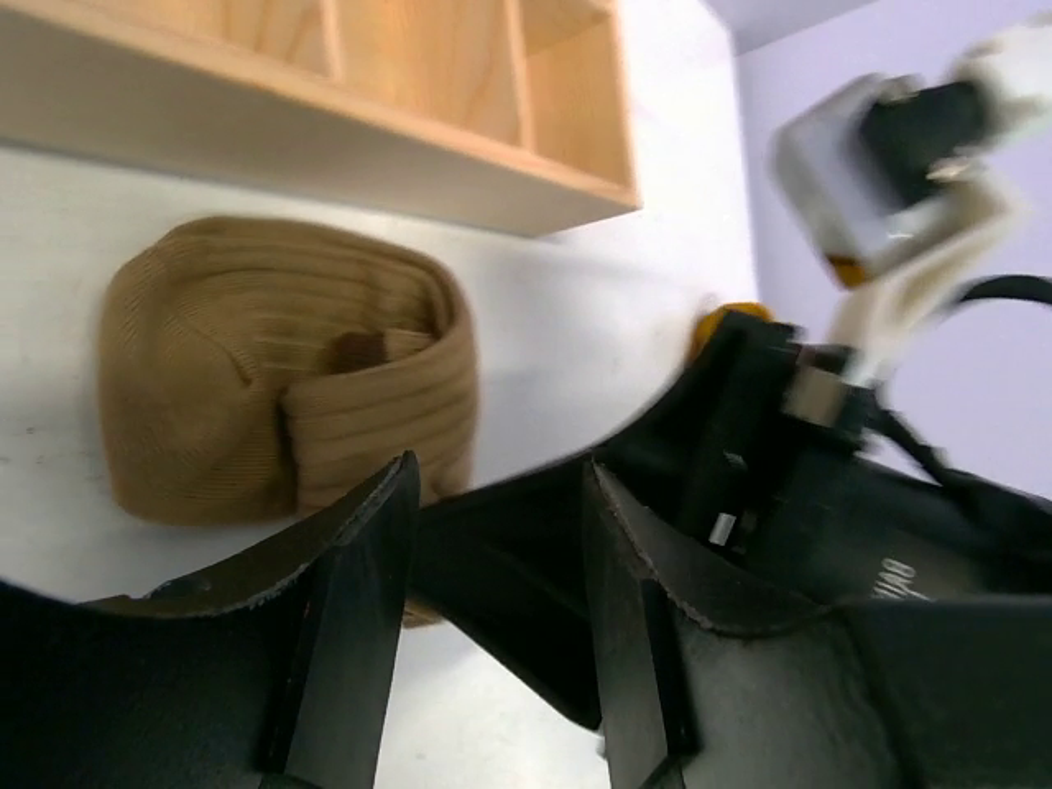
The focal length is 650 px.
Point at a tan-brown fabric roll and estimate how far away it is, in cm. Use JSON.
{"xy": [280, 354], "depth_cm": 16.2}
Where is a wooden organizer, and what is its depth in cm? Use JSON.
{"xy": [457, 110], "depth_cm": 21.9}
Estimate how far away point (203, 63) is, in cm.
12.4
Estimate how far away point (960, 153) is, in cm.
12.7
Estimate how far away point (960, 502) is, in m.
0.134
